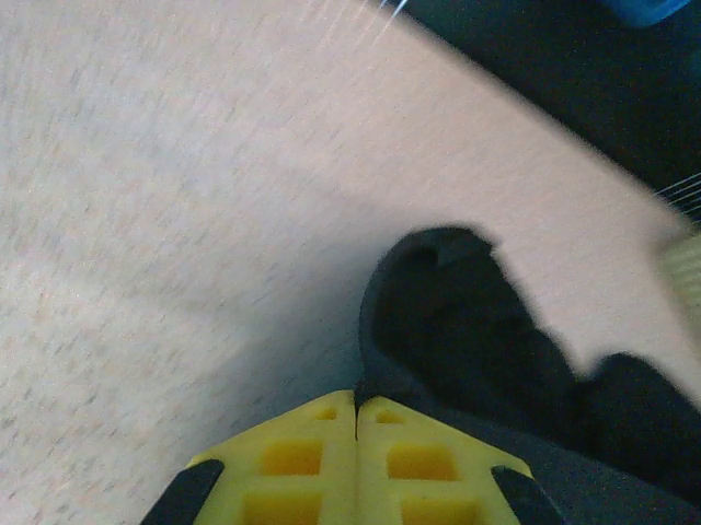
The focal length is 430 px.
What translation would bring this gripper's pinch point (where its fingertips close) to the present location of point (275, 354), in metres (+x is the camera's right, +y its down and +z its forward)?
(-0.051, 0.028, 0.192)

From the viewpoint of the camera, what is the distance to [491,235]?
1.425 ft

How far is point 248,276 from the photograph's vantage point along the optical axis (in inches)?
11.60

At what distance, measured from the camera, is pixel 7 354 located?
216mm

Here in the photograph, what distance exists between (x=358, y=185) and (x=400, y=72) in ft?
0.55

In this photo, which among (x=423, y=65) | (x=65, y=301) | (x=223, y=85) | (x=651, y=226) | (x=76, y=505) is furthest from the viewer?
(x=651, y=226)

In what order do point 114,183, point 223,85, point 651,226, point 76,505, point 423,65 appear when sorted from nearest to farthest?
point 76,505, point 114,183, point 223,85, point 423,65, point 651,226

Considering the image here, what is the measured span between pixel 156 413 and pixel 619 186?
0.66m

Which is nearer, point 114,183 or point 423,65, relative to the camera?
point 114,183

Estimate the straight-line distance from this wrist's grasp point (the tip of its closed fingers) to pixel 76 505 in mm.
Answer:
200

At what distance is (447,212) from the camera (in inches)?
16.31

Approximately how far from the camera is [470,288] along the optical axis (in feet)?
1.16

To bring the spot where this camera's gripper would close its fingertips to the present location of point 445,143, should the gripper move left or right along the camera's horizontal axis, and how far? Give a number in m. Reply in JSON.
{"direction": "right", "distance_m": 0.099}

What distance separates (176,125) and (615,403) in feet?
1.43

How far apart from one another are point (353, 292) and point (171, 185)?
152mm

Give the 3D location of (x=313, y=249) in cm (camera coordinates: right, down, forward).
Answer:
(-2.8, -0.9, 32.8)

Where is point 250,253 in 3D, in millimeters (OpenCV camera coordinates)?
(-71, -6, 301)

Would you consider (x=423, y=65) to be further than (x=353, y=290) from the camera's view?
Yes

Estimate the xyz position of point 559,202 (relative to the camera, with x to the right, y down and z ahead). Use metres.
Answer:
(0.256, -0.073, 0.520)

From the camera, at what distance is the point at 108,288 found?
0.25 meters

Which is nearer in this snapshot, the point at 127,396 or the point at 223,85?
the point at 127,396

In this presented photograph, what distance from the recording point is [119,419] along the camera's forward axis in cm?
23.0

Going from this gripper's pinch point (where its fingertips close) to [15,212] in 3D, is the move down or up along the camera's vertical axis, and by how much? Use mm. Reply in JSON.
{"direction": "up", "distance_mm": 62}

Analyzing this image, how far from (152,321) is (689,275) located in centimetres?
63.1

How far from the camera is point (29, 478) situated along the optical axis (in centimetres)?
20.5

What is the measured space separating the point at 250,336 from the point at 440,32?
1.428 feet

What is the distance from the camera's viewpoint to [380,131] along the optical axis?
408mm
